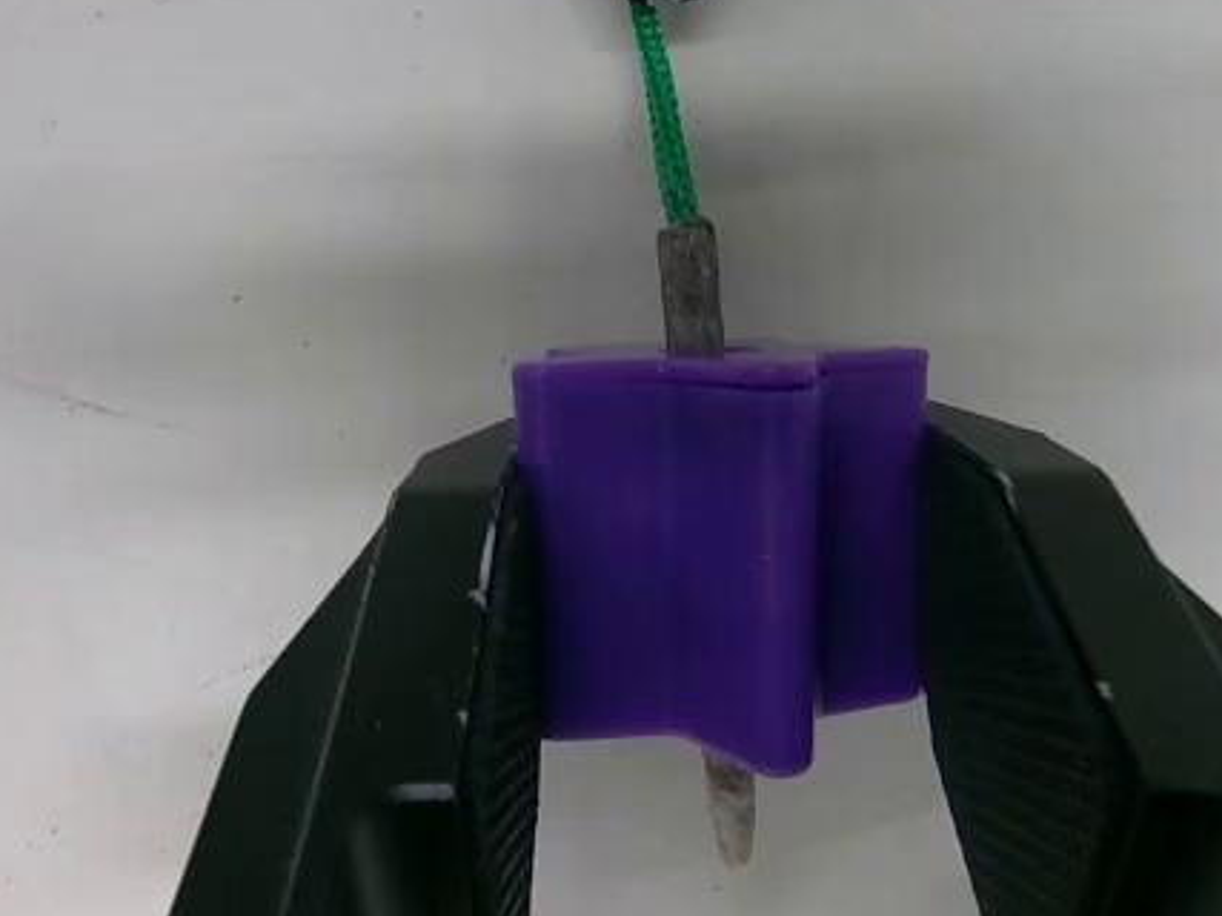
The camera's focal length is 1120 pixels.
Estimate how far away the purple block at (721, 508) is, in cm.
8.3
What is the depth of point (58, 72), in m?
0.101
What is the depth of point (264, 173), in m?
0.103
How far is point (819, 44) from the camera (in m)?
0.107
